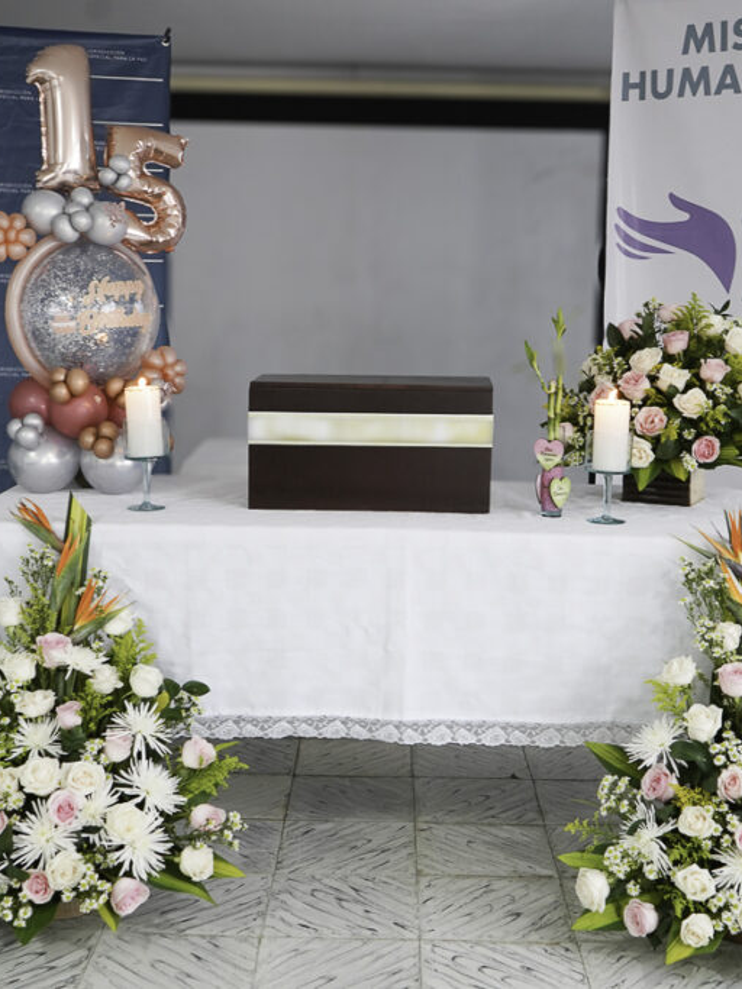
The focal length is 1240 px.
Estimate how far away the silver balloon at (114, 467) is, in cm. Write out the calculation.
Endpoints: (80, 465), (142, 465)
Actual size ≈ 14.4 cm
Size in the image = 142 − 80 = 62 px
Depth = focal length × actual size ÷ size in the image = 1240 × 14.4 ÷ 62 = 288.0 cm
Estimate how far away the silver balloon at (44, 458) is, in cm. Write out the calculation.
Endpoints: (7, 461), (80, 461)
Actual size ≈ 16.5 cm
Size in the image = 80 − 7 = 73 px
Depth = focal length × actual size ÷ size in the image = 1240 × 16.5 ÷ 73 = 280.3 cm
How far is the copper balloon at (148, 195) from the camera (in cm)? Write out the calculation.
Endpoints: (147, 128), (145, 253)
Actual size ≈ 29.7 cm
Size in the image = √((147 − 145)² + (253 − 128)²) = 125 px
Depth = focal length × actual size ÷ size in the image = 1240 × 29.7 ÷ 125 = 294.6 cm
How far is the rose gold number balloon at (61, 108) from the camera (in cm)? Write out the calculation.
Endpoints: (55, 44), (68, 188)
Actual size ≈ 32.7 cm
Size in the image = √((68 − 55)² + (188 − 44)²) = 145 px
Depth = focal length × actual size ÷ size in the image = 1240 × 32.7 ÷ 145 = 279.6 cm
